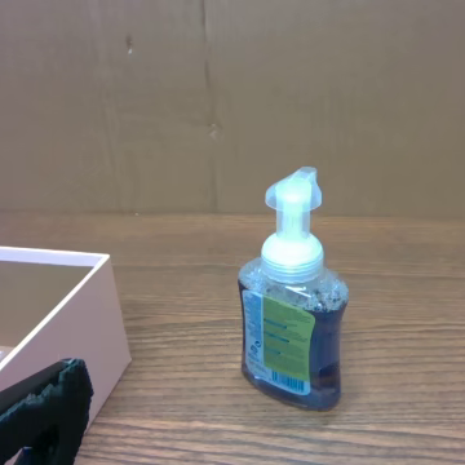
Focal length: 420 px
Euclidean distance, fingertips → the bottle located at x=293, y=292? Answer: 18.1 centimeters
